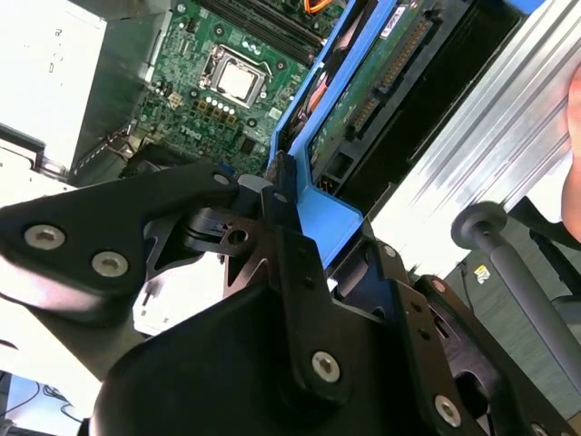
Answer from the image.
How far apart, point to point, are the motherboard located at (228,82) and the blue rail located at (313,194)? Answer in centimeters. Somewhere around 32.4 cm.
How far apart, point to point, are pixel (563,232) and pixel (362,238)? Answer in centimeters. Somewhere around 96.4 cm.
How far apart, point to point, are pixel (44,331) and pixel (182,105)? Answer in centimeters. Somewhere around 40.0 cm.
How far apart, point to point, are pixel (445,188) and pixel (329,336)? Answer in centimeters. Somewhere around 48.7 cm.
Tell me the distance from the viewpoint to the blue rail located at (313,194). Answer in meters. I'd say 0.125 m.
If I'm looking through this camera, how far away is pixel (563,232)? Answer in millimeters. Close to 857 mm.
